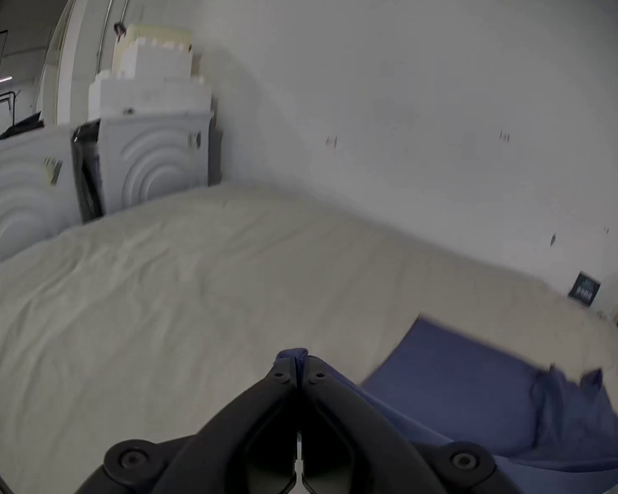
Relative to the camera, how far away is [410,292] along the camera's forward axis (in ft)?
1.552

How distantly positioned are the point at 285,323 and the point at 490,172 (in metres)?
0.826

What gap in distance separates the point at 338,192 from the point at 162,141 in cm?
76.8

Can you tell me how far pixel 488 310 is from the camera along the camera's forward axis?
450 mm

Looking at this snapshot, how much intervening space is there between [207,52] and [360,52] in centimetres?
89.7

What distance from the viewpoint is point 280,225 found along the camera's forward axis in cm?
66.4

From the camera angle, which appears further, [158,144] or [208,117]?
[208,117]

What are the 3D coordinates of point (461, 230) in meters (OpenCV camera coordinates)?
(0.564, -0.065, 0.779)

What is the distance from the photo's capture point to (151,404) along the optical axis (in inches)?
7.59

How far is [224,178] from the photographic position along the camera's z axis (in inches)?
48.90

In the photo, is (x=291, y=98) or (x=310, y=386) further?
(x=291, y=98)

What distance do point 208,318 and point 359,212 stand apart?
2.489 ft

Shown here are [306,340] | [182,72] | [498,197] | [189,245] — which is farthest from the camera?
[182,72]

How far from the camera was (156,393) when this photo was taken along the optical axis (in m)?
0.207

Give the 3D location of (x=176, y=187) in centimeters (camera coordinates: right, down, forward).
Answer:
(-59.8, -27.6, 97.1)

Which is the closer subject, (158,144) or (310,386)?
(310,386)

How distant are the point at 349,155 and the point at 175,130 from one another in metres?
0.740

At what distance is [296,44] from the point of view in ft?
2.601

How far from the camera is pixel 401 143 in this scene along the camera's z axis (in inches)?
30.80

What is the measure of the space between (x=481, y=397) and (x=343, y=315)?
0.861 feet

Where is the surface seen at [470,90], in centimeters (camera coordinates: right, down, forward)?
(55.6, -53.7, 59.3)

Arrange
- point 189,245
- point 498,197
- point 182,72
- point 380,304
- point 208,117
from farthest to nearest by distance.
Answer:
point 208,117, point 182,72, point 498,197, point 189,245, point 380,304

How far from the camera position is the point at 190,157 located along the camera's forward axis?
0.980 metres
